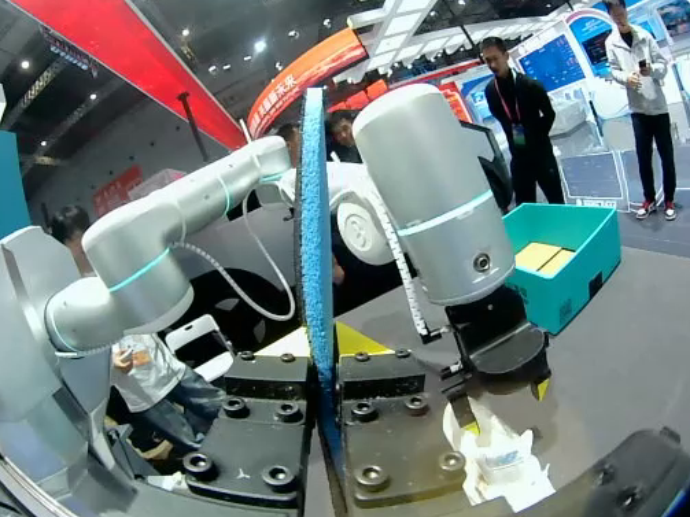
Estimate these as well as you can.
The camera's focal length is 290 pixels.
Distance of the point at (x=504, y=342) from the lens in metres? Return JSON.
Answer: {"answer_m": 0.23}
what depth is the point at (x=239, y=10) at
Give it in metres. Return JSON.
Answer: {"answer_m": 3.60}
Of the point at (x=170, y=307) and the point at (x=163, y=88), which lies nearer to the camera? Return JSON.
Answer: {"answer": "point at (x=170, y=307)"}
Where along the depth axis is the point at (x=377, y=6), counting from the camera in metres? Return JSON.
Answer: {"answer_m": 4.66}
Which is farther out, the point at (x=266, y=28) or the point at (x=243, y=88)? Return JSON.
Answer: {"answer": "point at (x=243, y=88)"}
